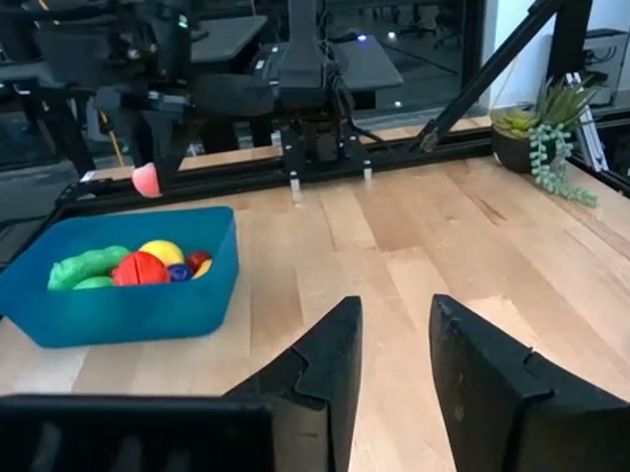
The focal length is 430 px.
finger alignment to the blue tupperware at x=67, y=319: 251 mm left; 125 mm down
distance from fingertips to the cucumber at x=89, y=264: 390 mm
fingertip approach distance the blue tupperware: 207 mm
